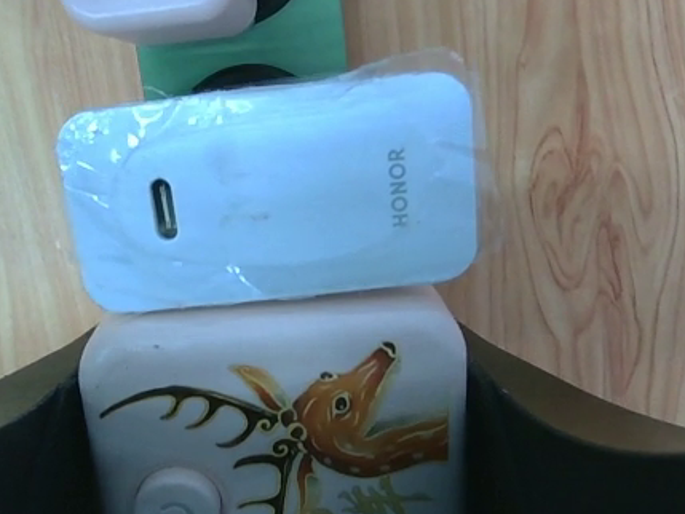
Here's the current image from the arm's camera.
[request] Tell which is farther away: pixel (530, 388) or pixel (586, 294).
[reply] pixel (586, 294)
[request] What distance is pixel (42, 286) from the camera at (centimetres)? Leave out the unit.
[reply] 17
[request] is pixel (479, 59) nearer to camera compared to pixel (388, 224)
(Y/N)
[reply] N
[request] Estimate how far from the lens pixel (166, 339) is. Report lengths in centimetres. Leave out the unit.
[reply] 8
